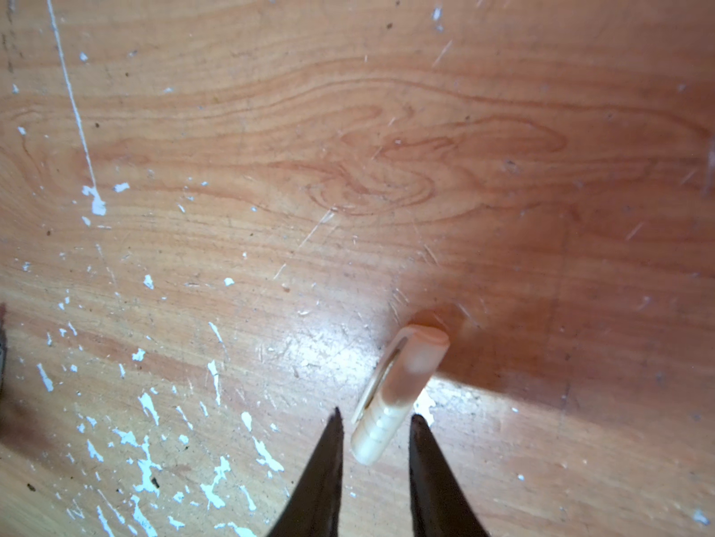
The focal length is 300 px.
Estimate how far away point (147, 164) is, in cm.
13.3
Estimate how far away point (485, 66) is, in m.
0.085
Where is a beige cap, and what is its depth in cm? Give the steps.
Location: (393, 399)
Edges: (353, 453), (431, 326)
Span in pixels = √((431 − 353)² + (453 − 326)²) = 149 px
Actual span ≈ 4.8 cm
Distance from the camera = focal length × actual span ÷ span in pixels = 300 × 4.8 ÷ 149 = 9.7 cm
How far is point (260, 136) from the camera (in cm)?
11.3
